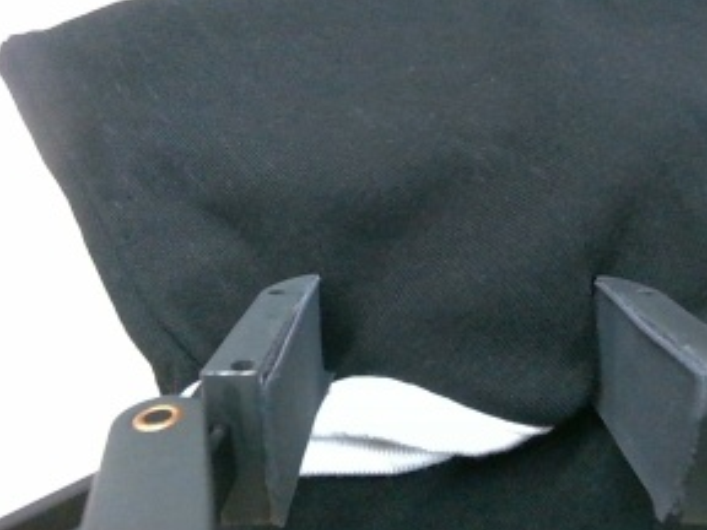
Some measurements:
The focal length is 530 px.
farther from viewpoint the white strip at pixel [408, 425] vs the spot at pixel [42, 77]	the spot at pixel [42, 77]
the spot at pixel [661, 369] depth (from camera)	3.0 in
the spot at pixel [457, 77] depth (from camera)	5.9 in
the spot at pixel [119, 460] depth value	2.4 in
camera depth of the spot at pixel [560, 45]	6.0 in
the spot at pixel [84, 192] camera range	5.4 in
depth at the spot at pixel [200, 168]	5.4 in
